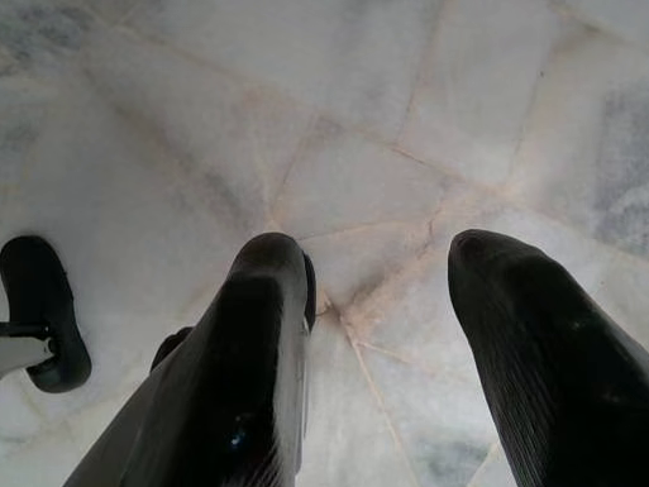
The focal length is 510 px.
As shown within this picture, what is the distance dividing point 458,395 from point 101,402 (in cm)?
43.5

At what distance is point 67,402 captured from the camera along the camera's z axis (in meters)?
0.629

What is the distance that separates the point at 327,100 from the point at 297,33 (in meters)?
0.091

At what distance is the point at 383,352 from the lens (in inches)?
24.80

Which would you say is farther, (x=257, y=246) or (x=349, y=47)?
(x=349, y=47)

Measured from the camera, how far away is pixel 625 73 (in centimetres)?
62.6

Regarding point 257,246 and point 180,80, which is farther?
point 180,80

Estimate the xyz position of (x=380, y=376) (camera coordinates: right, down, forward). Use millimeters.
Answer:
(68, 161, 631)

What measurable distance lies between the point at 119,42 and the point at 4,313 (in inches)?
14.17

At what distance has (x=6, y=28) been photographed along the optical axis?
61.0cm

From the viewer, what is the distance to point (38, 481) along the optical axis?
2.074 feet

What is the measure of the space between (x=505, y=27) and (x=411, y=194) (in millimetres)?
241

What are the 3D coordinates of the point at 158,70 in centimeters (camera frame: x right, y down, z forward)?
(-20.4, -21.4, 61.5)

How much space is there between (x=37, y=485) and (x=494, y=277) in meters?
0.727

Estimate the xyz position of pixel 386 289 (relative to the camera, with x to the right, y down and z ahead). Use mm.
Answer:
(76, 55, 628)

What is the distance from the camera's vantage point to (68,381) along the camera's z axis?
607 millimetres

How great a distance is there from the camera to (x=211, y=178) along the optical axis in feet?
2.040

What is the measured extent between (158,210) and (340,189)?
225 mm

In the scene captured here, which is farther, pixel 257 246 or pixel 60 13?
pixel 60 13

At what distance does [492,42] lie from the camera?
0.621m

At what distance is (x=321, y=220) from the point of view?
2.052 ft
